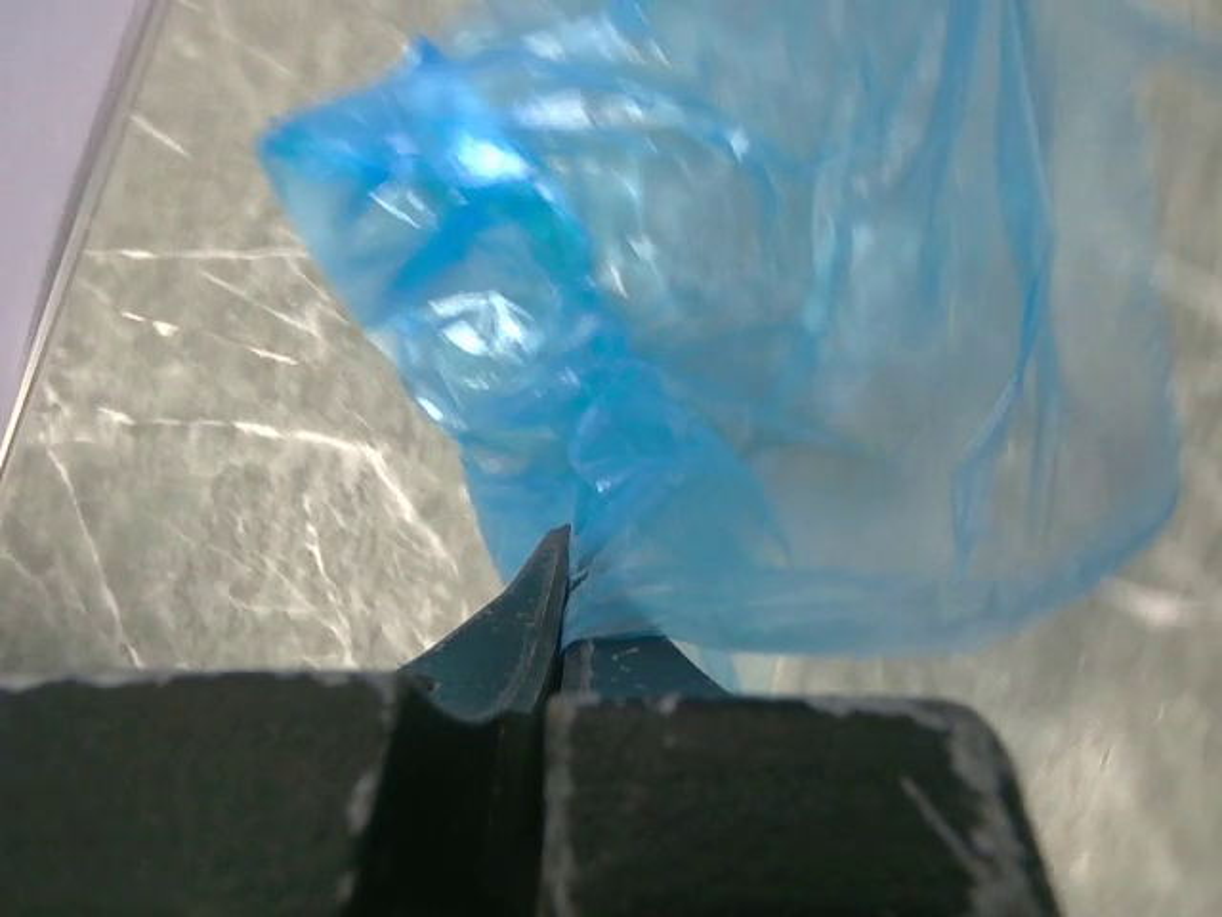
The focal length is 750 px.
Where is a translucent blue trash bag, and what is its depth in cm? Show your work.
Pixel: (766, 295)
Opposite edges: (363, 326), (1165, 326)
Size in pixels = 1165 − 363 = 802 px
True size ≈ 34.1 cm
Depth = focal length × true size ÷ size in pixels = 750 × 34.1 ÷ 802 = 31.9 cm
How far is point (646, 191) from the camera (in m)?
0.329
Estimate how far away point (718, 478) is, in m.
0.305
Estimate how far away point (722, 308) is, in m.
0.312
